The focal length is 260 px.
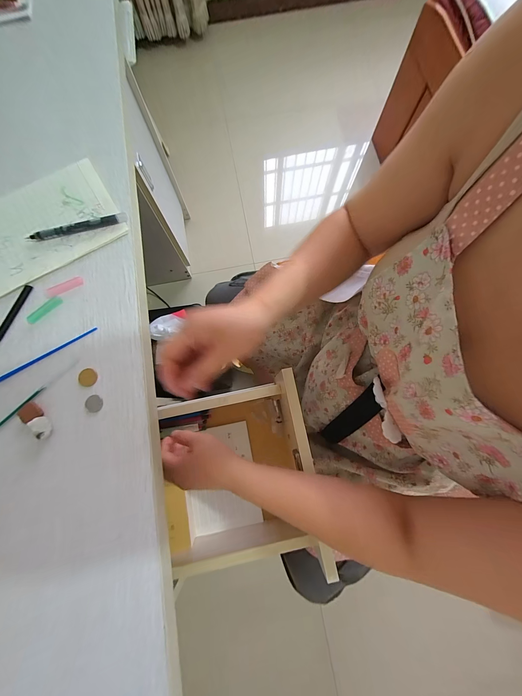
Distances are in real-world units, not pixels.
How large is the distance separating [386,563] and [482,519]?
9.9cm

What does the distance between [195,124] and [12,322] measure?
1.747 metres

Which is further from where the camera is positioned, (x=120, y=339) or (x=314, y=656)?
(x=314, y=656)

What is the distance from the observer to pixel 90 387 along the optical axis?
0.281 metres

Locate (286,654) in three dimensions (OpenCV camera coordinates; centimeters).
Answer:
(12.8, 151.4, 127.1)

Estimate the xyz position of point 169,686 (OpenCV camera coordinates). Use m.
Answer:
(-0.080, 0.297, 0.225)

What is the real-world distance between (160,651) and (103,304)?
345 millimetres

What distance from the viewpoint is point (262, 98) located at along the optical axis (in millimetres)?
1520

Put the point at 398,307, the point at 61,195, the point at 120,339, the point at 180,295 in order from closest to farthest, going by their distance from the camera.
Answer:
the point at 398,307 < the point at 120,339 < the point at 61,195 < the point at 180,295

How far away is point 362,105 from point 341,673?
124.34 inches

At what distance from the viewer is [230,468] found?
318 millimetres

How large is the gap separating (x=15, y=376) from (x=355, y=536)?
1.324ft

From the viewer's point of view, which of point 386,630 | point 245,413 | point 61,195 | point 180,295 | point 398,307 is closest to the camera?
point 398,307

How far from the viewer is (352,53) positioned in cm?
138.4

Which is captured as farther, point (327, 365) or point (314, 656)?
point (314, 656)

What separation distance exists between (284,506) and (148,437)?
169 mm

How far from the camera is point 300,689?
1.122 metres

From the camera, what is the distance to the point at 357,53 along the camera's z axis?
1378mm

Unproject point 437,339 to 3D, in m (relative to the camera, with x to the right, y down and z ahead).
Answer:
(0.138, -0.007, 0.201)

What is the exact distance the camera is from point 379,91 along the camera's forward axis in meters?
1.518

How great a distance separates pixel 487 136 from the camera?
0.177 m

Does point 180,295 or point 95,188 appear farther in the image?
point 180,295

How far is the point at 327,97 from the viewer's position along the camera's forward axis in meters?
1.374
